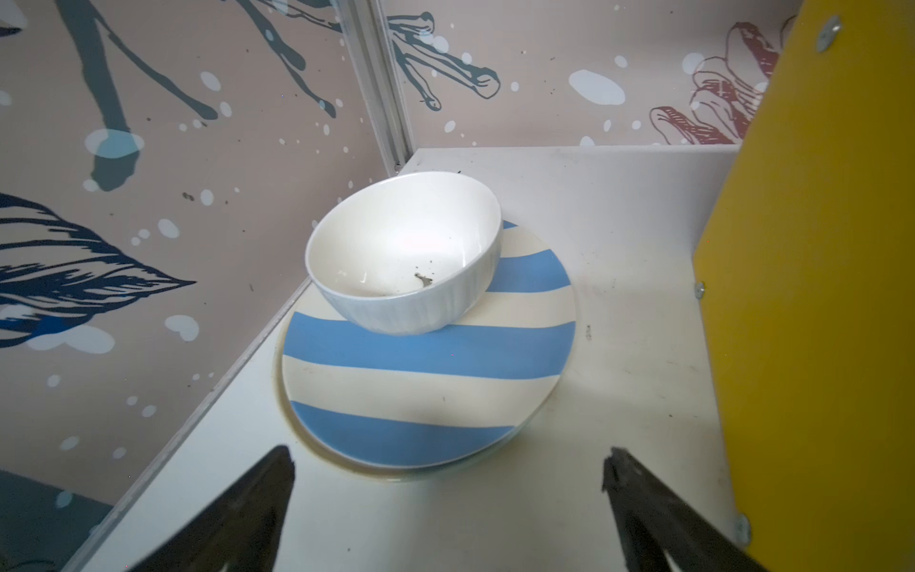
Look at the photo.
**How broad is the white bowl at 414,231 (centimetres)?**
Roughly 11.0 centimetres.

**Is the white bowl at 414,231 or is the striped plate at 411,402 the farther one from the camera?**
The white bowl.

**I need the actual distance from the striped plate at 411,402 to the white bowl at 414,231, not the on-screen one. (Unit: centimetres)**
Roughly 11.7 centimetres.

